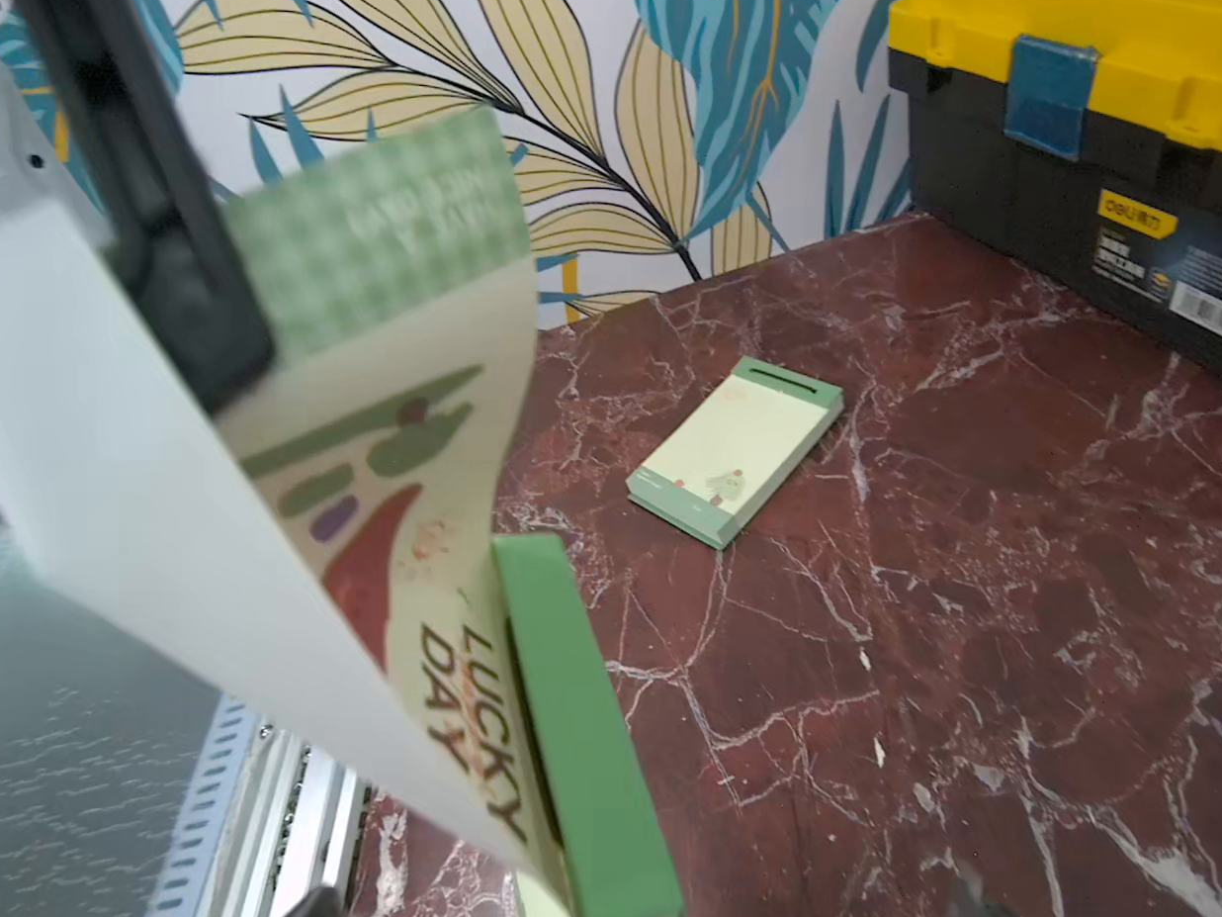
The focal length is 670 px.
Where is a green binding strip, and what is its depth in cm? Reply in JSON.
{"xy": [395, 219], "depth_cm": 7.0}
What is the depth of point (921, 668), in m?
0.360
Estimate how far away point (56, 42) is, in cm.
6.2
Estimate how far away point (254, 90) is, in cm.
57.8
